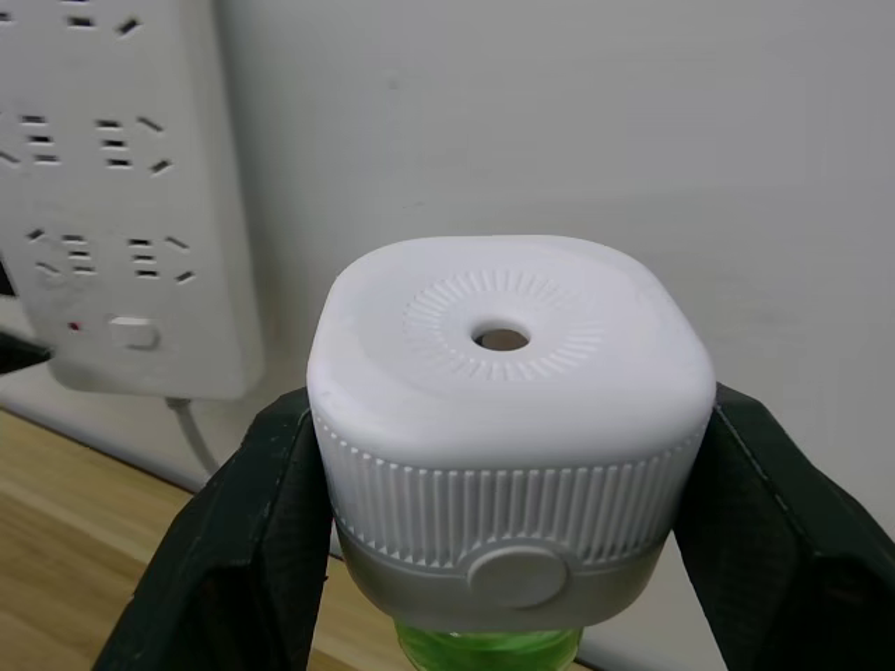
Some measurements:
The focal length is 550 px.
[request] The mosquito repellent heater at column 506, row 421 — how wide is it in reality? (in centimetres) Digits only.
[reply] 4.9
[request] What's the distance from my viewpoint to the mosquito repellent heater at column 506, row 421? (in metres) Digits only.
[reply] 0.064
